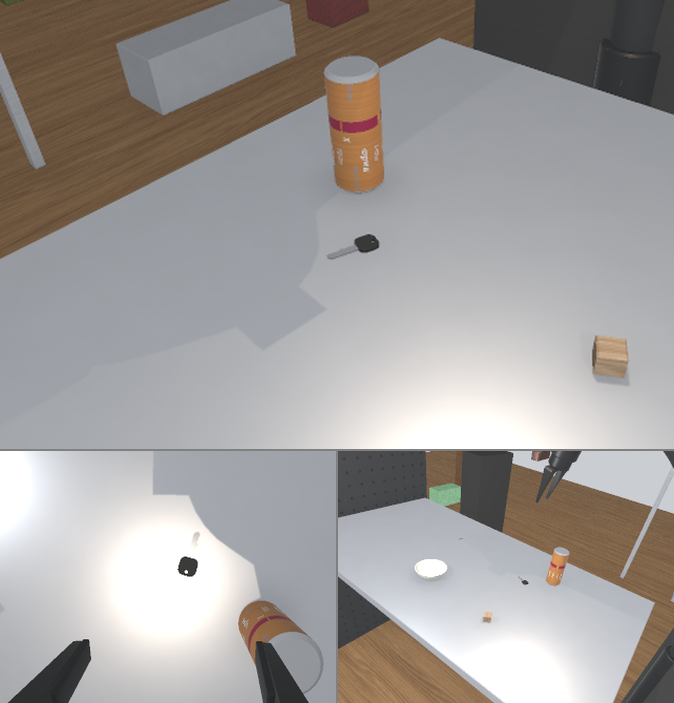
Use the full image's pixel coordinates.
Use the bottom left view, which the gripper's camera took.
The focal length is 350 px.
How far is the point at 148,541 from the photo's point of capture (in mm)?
404

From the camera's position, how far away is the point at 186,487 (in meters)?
0.393

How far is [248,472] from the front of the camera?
385 millimetres

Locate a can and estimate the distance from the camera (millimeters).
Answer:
(285, 641), 273 millimeters

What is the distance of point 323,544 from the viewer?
1.280 feet

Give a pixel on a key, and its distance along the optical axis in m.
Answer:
(189, 559), 0.401 m

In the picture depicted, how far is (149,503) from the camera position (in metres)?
0.399

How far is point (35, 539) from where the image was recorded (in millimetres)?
413

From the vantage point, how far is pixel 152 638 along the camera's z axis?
419 mm

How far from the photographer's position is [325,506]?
384 millimetres
